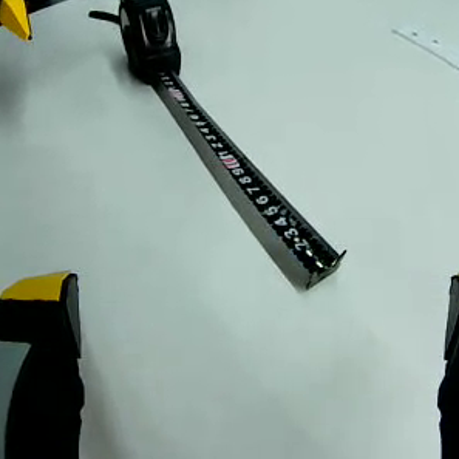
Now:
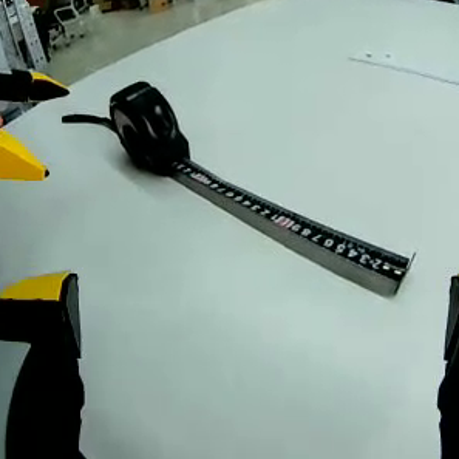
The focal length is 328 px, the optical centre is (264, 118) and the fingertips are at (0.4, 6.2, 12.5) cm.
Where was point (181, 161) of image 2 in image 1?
[168, 73]
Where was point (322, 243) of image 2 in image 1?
[254, 198]
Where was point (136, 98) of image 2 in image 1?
out of view
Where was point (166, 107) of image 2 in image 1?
[166, 15]
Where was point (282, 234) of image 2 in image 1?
[221, 173]
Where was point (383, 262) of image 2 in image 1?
[309, 246]
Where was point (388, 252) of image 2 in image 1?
[319, 237]
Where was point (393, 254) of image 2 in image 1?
[323, 241]
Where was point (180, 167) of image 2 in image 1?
[164, 79]
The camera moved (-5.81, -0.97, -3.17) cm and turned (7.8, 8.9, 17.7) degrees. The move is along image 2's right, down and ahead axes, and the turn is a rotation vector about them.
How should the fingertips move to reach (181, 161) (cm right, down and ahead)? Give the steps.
Same point in image 1: (168, 73)
Lens distortion: small
Corrected for the turn = (168, 73) rotated by (-7.8, -8.9, -17.7) degrees = (108, 157)
Parallax in x = 108 − 181 = -73 px
Pixels from centre = 108 − 264 = -156 px
Depth = (focal length × move right − pixels from centre × move ahead) / parallax = (328 × (-5.81) − (-156) × (-3.17)) / (-73) = (-1905.68 − 494.52) / (-73) = -2400.2 / (-73) = 32.9 cm
Right of the camera ≈ -8.5 cm
Down from the camera ≈ 4.4 cm
From the fingertips = (right, down, depth) − fingertips = (-8.5, 4.4, 32.9) − (0.4, 6.2, 12.5) = (-8.9, -1.8, 20.4) cm
Between the fingers? no
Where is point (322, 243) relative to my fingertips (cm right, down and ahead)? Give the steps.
Same point in image 1: (254, 198)
Lens distortion: small
Corrected for the turn = (254, 198) rotated by (-7.8, -8.9, -17.7) degrees = (235, 255)
Parallax in x = 235 − 322 = -87 px
Pixels from centre = 235 − 264 = -29 px
Depth = (focal length × move right − pixels from centre × move ahead) / parallax = (328 × (-5.81) − (-29) × (-3.17)) / (-87) = (-1905.68 − 91.93) / (-87) = -1997.61 / (-87) = 23.0 cm
Right of the camera ≈ 4.3 cm
Down from the camera ≈ 9.3 cm
From the fingertips = (right, down, depth) − fingertips = (4.3, 9.3, 23.0) − (0.4, 6.2, 12.5) = (3.9, 3.1, 10.5) cm
Between the fingers? no
